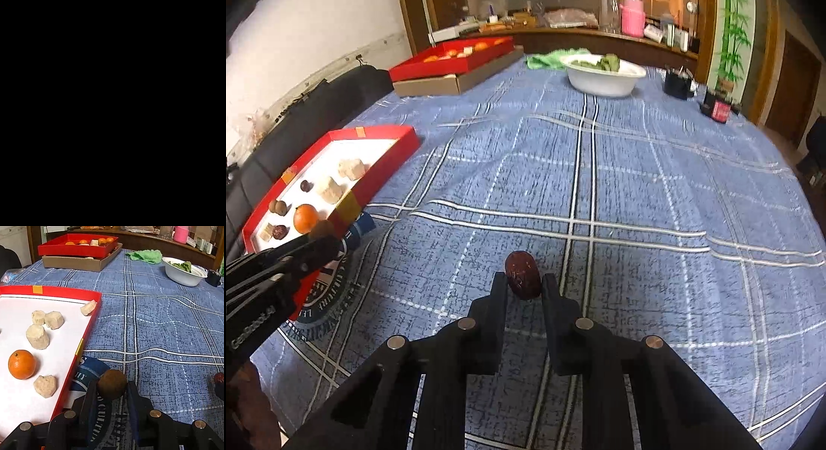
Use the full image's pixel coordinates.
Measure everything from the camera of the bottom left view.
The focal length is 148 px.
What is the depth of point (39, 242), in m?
1.022
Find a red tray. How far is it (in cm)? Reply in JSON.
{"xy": [50, 290], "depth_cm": 25.7}
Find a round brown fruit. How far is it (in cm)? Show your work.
Position in the image: (112, 384)
Endpoints: (107, 398), (116, 369)
Size in pixels = sqrt((116 - 107)^2 + (398 - 369)^2) = 30 px
True size ≈ 2.5 cm
Depth = focal length * true size / size in pixels = 148 * 2.5 / 30 = 12.3 cm
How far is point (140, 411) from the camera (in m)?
0.083
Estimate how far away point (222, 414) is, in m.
0.137
